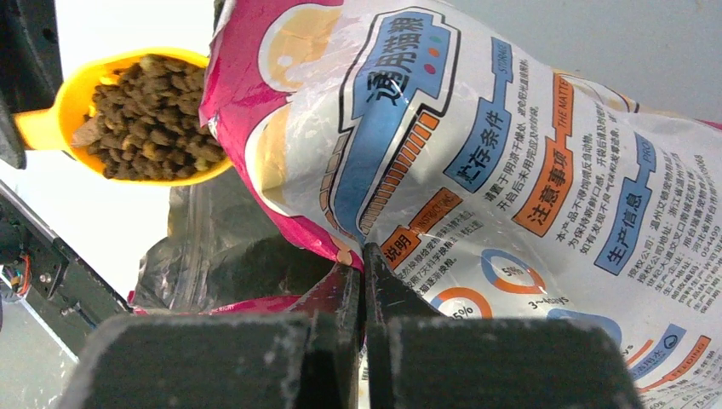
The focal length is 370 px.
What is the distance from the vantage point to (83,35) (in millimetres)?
482

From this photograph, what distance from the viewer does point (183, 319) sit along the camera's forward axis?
3.5cm

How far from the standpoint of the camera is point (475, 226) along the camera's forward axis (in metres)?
0.130

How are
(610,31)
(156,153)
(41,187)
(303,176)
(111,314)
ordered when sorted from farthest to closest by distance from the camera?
1. (41,187)
2. (111,314)
3. (610,31)
4. (156,153)
5. (303,176)

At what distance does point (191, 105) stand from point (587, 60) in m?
0.298

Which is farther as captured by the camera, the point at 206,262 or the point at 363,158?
the point at 206,262

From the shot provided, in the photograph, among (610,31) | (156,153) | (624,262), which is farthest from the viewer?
(610,31)

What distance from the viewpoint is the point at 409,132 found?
4.43 inches

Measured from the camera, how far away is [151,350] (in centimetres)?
3.2

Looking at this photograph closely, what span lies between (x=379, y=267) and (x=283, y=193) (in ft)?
0.123

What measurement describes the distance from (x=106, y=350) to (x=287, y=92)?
9.6cm

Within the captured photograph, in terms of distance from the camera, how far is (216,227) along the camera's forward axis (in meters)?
0.212

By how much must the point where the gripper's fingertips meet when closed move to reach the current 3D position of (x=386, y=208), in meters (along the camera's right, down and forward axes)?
(0.008, -0.017, -0.024)

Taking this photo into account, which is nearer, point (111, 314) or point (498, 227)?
point (498, 227)

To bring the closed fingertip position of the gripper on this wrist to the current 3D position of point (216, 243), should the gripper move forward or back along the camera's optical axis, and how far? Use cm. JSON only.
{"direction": "forward", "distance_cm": 5.8}

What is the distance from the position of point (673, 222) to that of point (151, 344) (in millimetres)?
177

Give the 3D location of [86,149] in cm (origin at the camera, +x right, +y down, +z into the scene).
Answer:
(-14.6, -2.9, 19.0)

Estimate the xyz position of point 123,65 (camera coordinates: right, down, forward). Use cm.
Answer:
(-10.9, -6.3, 16.4)

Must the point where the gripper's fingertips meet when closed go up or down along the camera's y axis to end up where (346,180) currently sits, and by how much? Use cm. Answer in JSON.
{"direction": "up", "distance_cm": 2.6}

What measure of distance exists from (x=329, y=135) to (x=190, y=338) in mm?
85

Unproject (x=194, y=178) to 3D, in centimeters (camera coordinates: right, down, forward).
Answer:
(-8.1, -1.3, 17.4)

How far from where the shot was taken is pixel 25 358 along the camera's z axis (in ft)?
1.823

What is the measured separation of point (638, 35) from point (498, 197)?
0.263 m

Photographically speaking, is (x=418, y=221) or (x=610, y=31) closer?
(x=418, y=221)

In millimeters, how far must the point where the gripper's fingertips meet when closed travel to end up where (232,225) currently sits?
104

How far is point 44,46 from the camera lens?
9.16 inches

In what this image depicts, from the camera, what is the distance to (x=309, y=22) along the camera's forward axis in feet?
0.414
